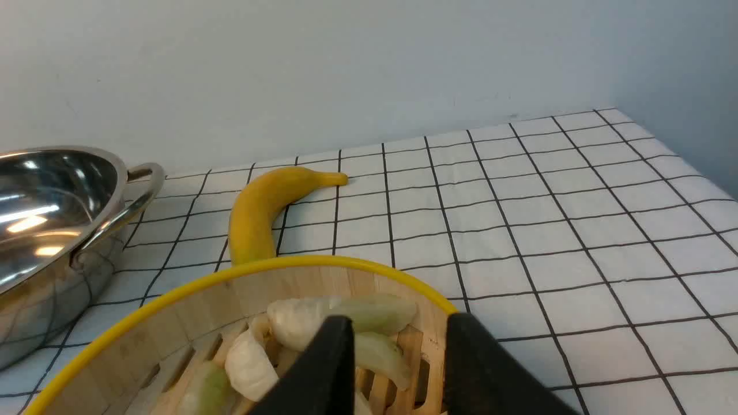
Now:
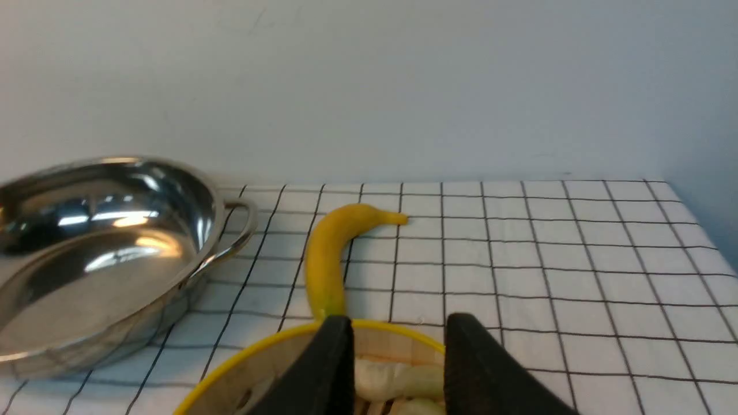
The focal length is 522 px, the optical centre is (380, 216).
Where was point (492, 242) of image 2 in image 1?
[441, 186]
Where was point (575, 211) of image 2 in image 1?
[525, 147]
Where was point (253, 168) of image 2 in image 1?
[175, 156]
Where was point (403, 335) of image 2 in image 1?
[337, 266]
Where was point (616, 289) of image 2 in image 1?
[578, 206]
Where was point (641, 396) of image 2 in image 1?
[621, 300]
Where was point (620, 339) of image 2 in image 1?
[589, 251]
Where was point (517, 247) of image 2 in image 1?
[468, 186]
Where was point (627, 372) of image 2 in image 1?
[602, 280]
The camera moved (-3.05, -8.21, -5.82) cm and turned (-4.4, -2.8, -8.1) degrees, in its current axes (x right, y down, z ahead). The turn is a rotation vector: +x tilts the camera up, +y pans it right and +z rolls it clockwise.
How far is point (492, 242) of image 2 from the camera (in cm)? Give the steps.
Same point in image 1: (441, 186)
Lens distortion: small
Without the rotation = (441, 186) rotated by (4.4, 2.8, 8.1) degrees = (474, 156)
Parallax in y = 156 - 242 = -86 px
Pixels from centre = 156 - 216 = -60 px
Depth = (focal length · move down - pixels from centre · move ahead) / parallax = (522 · (-8.21) - (-60) · (-5.82)) / (-86) = (-4285.62 - 349.2) / (-86) = -4634.82 / (-86) = 53.9 cm
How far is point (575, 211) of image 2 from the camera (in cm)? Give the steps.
Same point in image 1: (525, 147)
Lens distortion: small
Without the rotation = (525, 147) rotated by (4.4, 2.8, 8.1) degrees = (566, 128)
Parallax in y = 128 - 211 = -83 px
Pixels from centre = 128 - 216 = -88 px
Depth = (focal length · move down - pixels from centre · move ahead) / parallax = (522 · (-8.21) - (-88) · (-5.82)) / (-83) = (-4285.62 - 512.16) / (-83) = -4797.78 / (-83) = 57.8 cm
